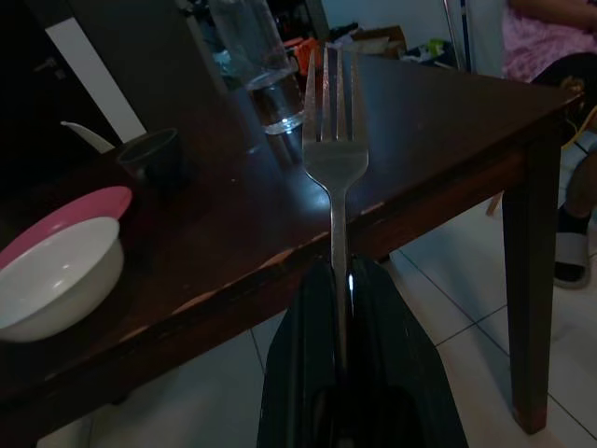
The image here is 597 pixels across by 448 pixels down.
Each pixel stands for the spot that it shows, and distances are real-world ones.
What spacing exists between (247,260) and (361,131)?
0.216 meters

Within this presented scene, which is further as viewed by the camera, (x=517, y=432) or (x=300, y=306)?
(x=517, y=432)

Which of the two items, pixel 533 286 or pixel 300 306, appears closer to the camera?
pixel 300 306

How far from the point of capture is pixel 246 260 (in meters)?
0.332

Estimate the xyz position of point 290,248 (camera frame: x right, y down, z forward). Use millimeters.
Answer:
(-5, 22, 317)

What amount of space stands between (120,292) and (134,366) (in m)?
0.076

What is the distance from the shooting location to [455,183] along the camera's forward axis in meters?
0.340

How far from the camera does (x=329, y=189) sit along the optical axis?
0.126m

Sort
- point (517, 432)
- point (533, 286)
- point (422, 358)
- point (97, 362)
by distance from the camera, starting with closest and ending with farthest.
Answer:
point (422, 358) → point (97, 362) → point (533, 286) → point (517, 432)

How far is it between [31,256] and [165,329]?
0.729ft

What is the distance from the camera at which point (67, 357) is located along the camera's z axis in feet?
1.039

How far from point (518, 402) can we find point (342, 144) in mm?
797

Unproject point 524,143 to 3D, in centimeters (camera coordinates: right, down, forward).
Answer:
(21.1, -7.3, 35.1)

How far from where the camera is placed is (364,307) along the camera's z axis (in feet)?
0.269

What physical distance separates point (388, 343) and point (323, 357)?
1.3 centimetres

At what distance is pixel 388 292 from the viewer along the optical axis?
0.085 metres

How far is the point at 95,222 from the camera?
0.443 meters

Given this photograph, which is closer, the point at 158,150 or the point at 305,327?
the point at 305,327

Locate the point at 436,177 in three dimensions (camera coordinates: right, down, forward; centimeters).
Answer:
(12.1, -3.9, 33.0)

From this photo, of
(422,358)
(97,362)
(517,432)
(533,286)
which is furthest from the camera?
(517,432)

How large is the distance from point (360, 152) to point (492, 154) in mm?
263

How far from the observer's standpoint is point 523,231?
45.1 cm

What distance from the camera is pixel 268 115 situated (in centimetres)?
56.6
